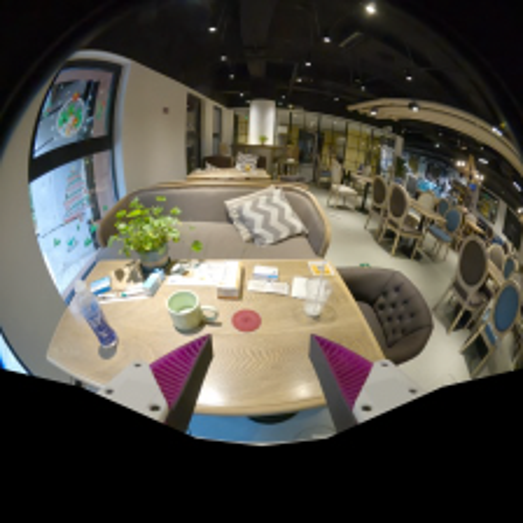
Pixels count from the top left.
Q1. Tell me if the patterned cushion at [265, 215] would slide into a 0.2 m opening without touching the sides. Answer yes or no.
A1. No

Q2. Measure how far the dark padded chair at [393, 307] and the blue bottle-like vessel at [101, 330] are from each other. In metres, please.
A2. 1.245

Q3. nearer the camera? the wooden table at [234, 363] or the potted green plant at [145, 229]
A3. wooden table

